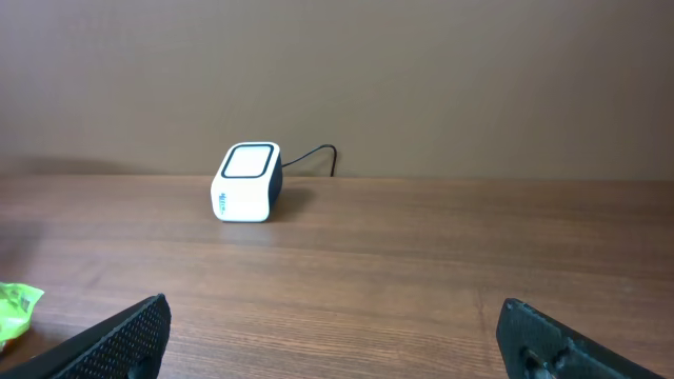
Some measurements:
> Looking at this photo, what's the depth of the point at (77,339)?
approx. 2.6 in
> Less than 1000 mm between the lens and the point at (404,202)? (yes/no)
yes
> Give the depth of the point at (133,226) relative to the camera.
approx. 20.5 in
